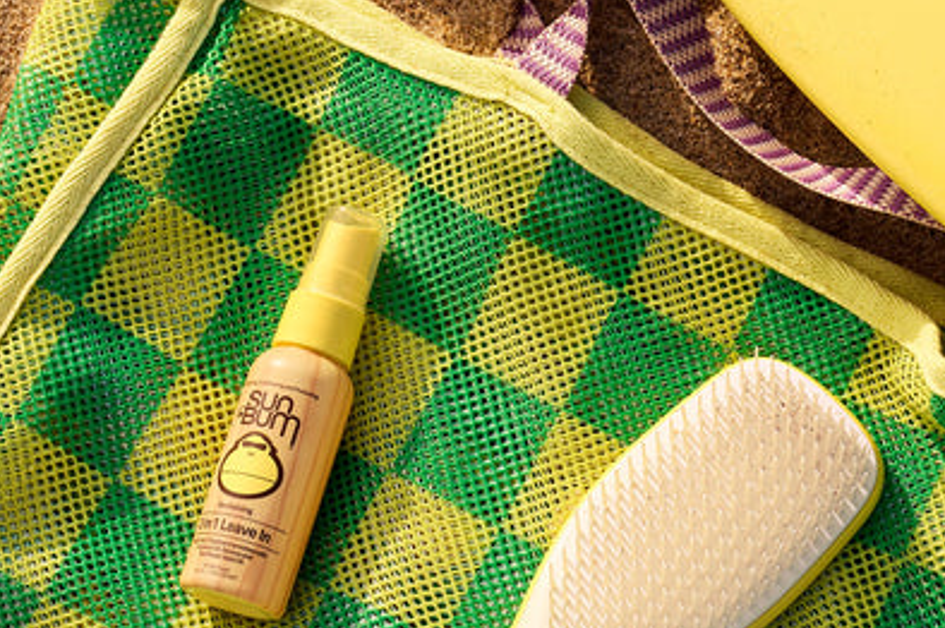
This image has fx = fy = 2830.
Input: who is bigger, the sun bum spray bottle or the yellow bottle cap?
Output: the sun bum spray bottle
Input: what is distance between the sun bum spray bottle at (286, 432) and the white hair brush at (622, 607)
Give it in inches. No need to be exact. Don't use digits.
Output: four inches
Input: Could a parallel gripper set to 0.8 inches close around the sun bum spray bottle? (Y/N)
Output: N
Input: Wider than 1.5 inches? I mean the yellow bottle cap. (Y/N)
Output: N
